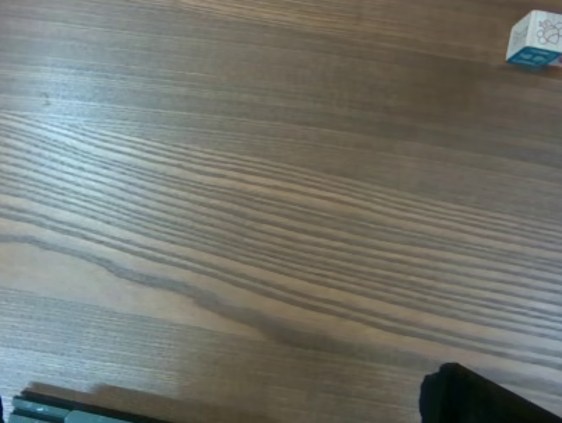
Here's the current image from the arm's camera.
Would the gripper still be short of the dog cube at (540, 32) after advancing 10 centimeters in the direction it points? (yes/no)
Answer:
yes
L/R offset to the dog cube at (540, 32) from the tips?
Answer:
right: 25.5 centimeters
